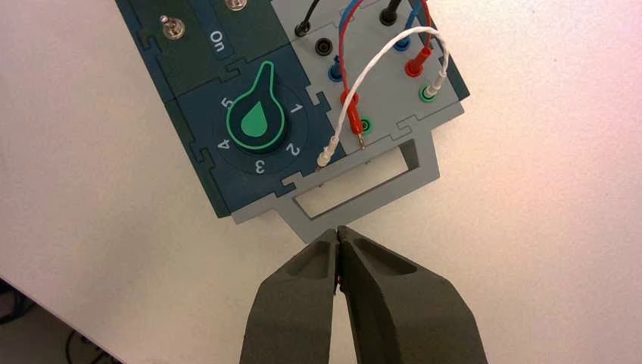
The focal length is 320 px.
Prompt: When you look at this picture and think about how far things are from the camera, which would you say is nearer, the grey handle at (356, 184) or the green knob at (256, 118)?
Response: green knob

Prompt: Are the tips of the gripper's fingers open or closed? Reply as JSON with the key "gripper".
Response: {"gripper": "closed"}

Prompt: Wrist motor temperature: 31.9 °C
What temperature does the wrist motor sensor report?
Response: The wrist motor temperature is 31.9 °C.

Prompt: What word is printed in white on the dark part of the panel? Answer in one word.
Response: On

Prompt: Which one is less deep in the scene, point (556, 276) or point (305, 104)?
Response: point (305, 104)

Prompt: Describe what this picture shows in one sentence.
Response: A robot gripper is near a dark green and grey panel with a numbered dial, switches and coloured plug-in cables, lying on a pale surface.

